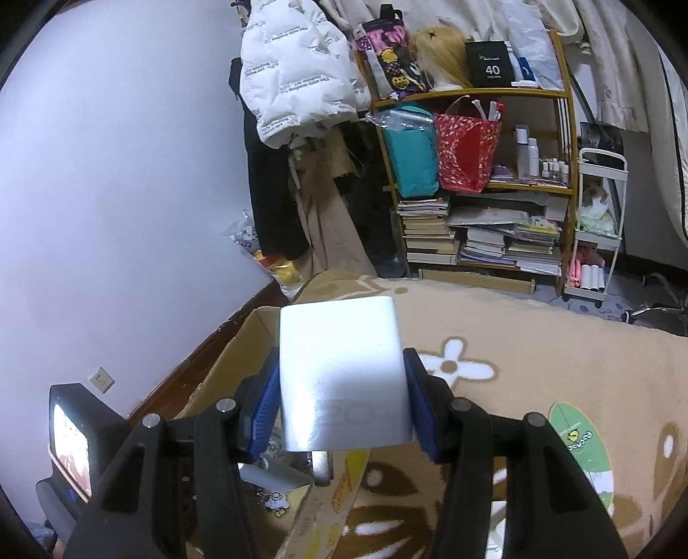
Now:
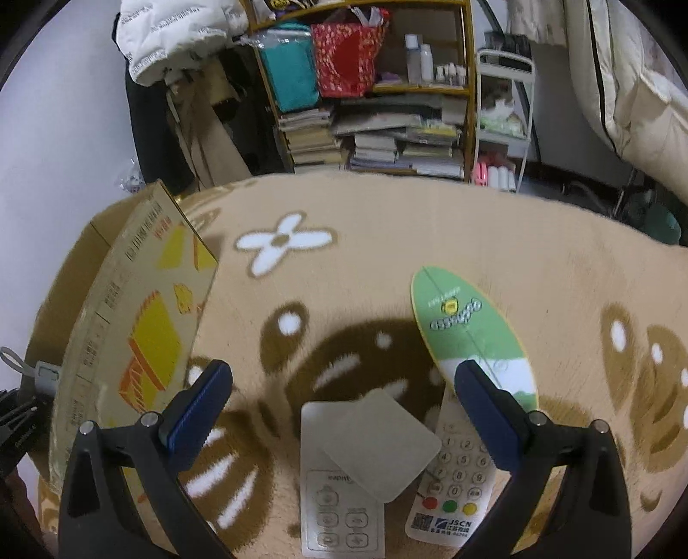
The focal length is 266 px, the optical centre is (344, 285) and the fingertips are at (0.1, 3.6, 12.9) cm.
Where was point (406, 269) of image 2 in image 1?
[546, 404]
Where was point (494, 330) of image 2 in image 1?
[597, 452]
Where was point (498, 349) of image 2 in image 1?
[597, 466]
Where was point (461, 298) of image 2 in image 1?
[580, 430]
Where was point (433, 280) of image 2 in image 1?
[563, 414]
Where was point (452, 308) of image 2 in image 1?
[574, 437]
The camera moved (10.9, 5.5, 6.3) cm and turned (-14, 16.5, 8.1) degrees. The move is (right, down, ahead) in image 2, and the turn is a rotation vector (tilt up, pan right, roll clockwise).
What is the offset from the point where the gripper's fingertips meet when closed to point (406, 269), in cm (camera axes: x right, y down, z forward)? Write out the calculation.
Same point in image 1: (546, 404)
Lens distortion: too large to triangulate
Estimated depth ≈ 21.7 cm
Right of the camera ≈ 5.2 cm
Down from the camera ≈ -1.4 cm
Offset = (right, down, depth) - fingertips = (5.2, -1.4, 21.7) - (0.1, 3.6, 12.9) = (5.1, -5.0, 8.8) cm
Between the fingers? no
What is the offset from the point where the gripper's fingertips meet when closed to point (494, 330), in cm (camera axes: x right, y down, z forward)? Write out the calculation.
Same point in image 1: (597, 452)
Lens distortion: too large to triangulate
Estimated depth ≈ 14.8 cm
Right of the camera ≈ 9.6 cm
Down from the camera ≈ 2.8 cm
Offset = (right, down, depth) - fingertips = (9.6, 2.8, 14.8) - (0.1, 3.6, 12.9) = (9.5, -0.8, 1.9) cm
Between the fingers? no
